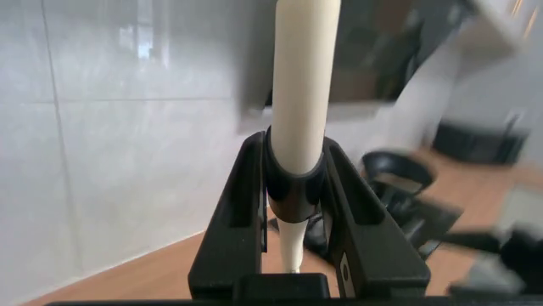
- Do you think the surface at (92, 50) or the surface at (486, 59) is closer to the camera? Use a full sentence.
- When the surface at (92, 50) and the surface at (486, 59) are compared by distance to the camera, the closer is the surface at (92, 50).
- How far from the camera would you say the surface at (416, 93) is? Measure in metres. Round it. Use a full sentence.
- The image puts the surface at (416, 93) at a depth of 1.6 meters.
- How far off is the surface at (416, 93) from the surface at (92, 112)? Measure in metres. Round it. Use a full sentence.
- The straight-line distance between the surface at (92, 112) and the surface at (416, 93) is 1.6 meters.
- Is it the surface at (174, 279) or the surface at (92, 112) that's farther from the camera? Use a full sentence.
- Depth comparison of the surface at (174, 279) and the surface at (92, 112): the farther is the surface at (174, 279).
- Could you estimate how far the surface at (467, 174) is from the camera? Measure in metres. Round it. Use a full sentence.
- The distance from the camera to the surface at (467, 174) is 1.5 meters.
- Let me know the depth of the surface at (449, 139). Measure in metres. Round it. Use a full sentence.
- The depth at the surface at (449, 139) is 1.7 meters.
